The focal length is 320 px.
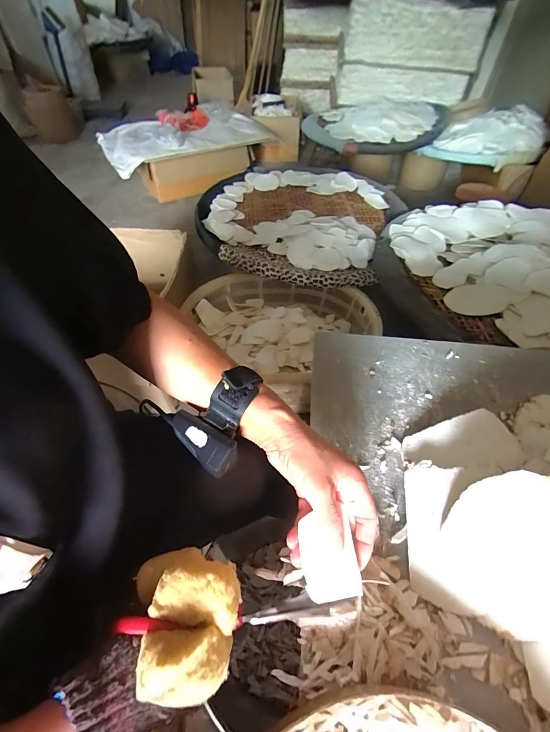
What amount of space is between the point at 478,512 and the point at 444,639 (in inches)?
4.48

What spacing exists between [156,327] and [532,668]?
43.7 cm

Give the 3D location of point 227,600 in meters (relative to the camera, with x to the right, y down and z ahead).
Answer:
(-0.033, 0.161, 0.222)

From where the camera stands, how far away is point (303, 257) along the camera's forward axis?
1.184m

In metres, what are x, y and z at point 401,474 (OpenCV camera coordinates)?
(0.149, 0.128, 0.382)

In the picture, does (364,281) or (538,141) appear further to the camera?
(538,141)

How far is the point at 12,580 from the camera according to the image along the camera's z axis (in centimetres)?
20.4

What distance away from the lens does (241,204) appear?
1.483 meters

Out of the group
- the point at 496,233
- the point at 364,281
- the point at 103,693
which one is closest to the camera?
the point at 103,693

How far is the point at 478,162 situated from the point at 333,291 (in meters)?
1.541

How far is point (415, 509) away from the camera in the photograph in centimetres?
34.0

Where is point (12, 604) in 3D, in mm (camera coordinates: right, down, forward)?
(-180, 164, 222)

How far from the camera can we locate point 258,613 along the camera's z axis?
25.8 cm

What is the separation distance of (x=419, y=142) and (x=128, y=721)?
2.502m

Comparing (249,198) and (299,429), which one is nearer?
(299,429)

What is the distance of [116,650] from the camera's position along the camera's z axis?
0.717ft

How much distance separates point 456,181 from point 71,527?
252.1 centimetres

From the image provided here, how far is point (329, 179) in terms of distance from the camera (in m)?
1.664

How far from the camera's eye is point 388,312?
1082 mm

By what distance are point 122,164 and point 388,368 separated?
217.8 centimetres

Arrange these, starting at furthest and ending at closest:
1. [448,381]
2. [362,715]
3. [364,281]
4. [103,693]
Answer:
[364,281] > [448,381] > [362,715] > [103,693]

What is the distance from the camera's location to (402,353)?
503 mm

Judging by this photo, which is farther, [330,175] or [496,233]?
[330,175]
